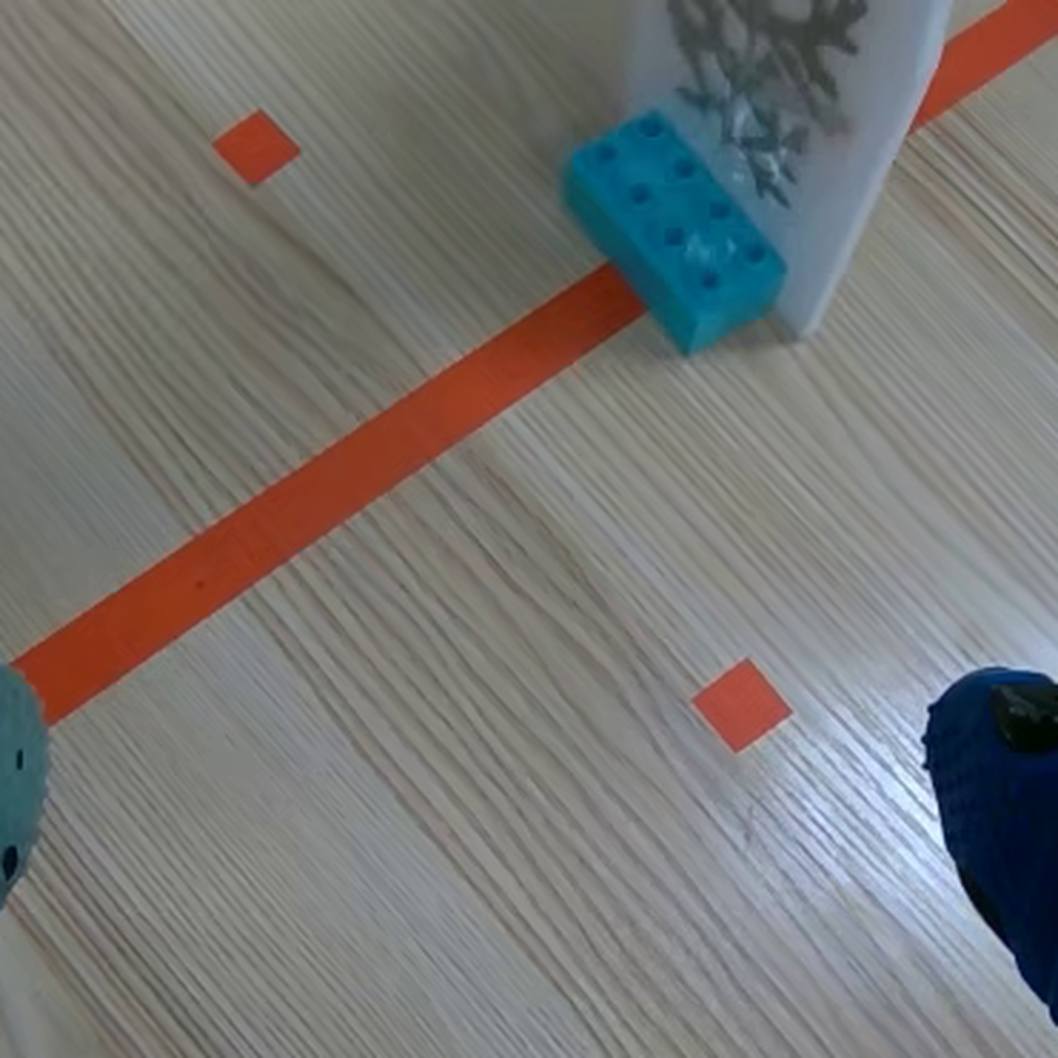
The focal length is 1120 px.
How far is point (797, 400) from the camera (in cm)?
32.9
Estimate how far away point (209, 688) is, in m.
0.29
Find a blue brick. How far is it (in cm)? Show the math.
Pixel: (645, 198)
Opposite edges: (598, 141), (744, 320)
Size in the image = √((744 − 598)² + (320 − 141)²) = 231 px
Physical size ≈ 6.6 cm
Depth = focal length × physical size ÷ size in the image = 1120 × 6.6 ÷ 231 = 32.0 cm
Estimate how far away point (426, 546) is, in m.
0.30
